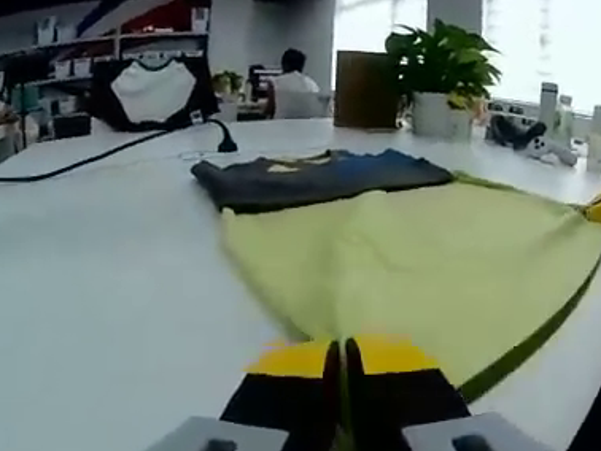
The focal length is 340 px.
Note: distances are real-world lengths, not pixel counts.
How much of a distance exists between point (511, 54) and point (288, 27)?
414.5cm

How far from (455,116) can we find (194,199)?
0.816 metres

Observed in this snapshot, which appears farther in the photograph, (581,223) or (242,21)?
(242,21)

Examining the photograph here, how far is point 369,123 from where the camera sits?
1.040m

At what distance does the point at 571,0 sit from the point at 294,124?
2.247 m

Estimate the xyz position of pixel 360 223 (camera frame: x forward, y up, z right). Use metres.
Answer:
(0.268, 0.002, 0.048)

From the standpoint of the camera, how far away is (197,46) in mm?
4449

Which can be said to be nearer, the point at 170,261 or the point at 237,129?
the point at 170,261

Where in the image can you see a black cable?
[113,153]

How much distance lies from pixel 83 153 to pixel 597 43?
2.727 metres

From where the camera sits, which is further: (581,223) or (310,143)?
(310,143)

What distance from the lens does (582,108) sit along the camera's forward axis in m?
1.567

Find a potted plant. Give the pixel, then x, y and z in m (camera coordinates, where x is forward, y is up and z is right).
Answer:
(439,75), at (0.841, 0.436, 0.399)

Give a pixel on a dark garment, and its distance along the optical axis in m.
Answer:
(317, 177), 0.392 m

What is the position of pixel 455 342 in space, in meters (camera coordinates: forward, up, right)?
(0.132, -0.054, 0.067)

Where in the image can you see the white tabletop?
[34,289]

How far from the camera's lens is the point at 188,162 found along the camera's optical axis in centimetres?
50.7

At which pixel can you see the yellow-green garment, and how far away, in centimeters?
[431, 265], 20.4 centimeters

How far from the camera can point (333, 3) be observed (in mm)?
3833

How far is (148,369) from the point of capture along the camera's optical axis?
127 millimetres

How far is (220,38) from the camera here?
15.008 ft

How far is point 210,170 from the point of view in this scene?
1.220 feet
